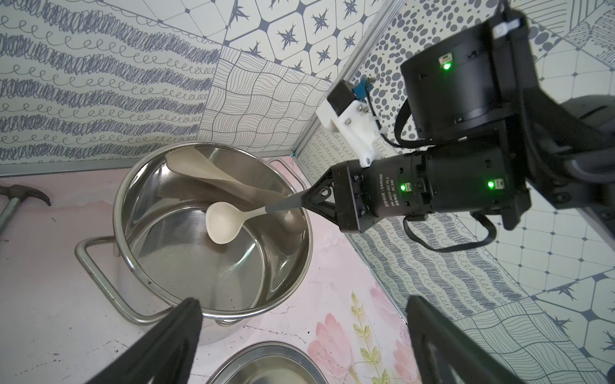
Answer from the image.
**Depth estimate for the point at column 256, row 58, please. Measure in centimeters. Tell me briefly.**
The distance from the camera to the point at column 256, row 58 is 47.1 cm.

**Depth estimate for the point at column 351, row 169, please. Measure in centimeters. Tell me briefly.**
The distance from the camera to the point at column 351, row 169 is 20.2 cm.

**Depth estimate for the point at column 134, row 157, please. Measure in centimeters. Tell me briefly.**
The distance from the camera to the point at column 134, row 157 is 47.4 cm.

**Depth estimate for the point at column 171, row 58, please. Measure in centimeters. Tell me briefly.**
The distance from the camera to the point at column 171, row 58 is 37.6 cm.

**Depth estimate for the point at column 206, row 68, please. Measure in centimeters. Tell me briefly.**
The distance from the camera to the point at column 206, row 68 is 42.2 cm.

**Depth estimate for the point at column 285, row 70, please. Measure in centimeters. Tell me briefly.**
The distance from the camera to the point at column 285, row 70 is 54.4 cm.

